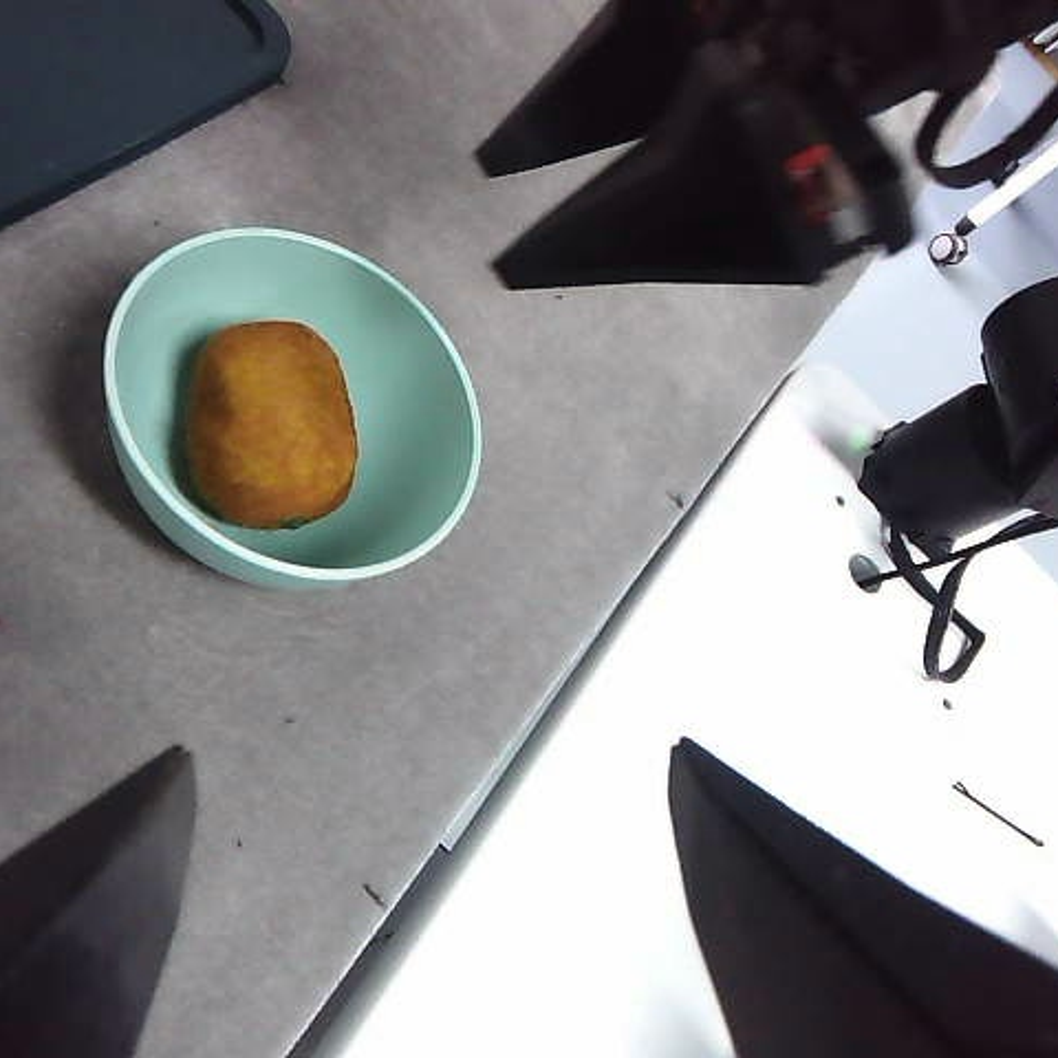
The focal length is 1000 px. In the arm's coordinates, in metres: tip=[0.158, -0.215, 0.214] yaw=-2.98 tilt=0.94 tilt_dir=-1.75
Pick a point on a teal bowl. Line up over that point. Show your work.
Teal bowl: at (433, 373)
Spot straight below the gripper: (158, 952)
Gap right in the image ≈ 0.061 m
Gap up in the image ≈ 0.183 m
Image right, in the arm's axes = (cos(yaw), sin(yaw)) = (cos(-2.98), sin(-2.98)) = (-0.987, -0.161)
Image up, in the arm's axes = (-sin(yaw), cos(yaw)) = (0.161, -0.987)
Move = gap right × image right + gap up × image up = 0.061 × (-0.987, -0.161) + 0.183 × (0.161, -0.987) = (-0.031, -0.190) m
Target = tip + move = (0.158, -0.215) + (-0.031, -0.190) = (0.127, -0.405) m
Length of the move = √((-0.031)² + (-0.190)²) = 0.193 m
Lined up to begin with (within 0.02 m)? 0.193 ≥ 0.02, so no
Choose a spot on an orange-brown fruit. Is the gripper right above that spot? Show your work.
Orange-brown fruit: at (270, 424)
Spot straight below the gripper: (158, 952)
Gap right in the image ≈ 0.006 m
Gap up in the image ≈ 0.146 m
Image right, in the arm's axes = (cos(yaw), sin(yaw)) = (cos(-2.98), sin(-2.98)) = (-0.987, -0.161)
Image up, in the arm's axes = (-sin(yaw), cos(yaw)) = (0.161, -0.987)
Move = gap right × image right + gap up × image up = 0.006 × (-0.987, -0.161) + 0.146 × (0.161, -0.987) = (0.018, -0.145) m
Target = tip + move = (0.158, -0.215) + (0.018, -0.145) = (0.176, -0.360) m
Length of the move = √(0.018² + (-0.145)²) = 0.146 m
Lined up (within 0.02 m)? 0.146 ≥ 0.02, so no
